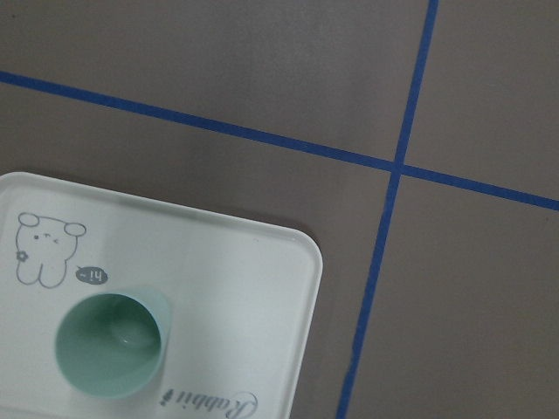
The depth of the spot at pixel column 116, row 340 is 0.36 m.
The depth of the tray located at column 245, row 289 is 0.38 m.
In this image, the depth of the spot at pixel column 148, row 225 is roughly 0.37 m.
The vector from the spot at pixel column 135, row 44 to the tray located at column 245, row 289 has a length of 0.25 m.
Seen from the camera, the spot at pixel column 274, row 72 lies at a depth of 0.38 m.
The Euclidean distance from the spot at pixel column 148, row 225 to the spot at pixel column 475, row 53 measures 0.36 m.
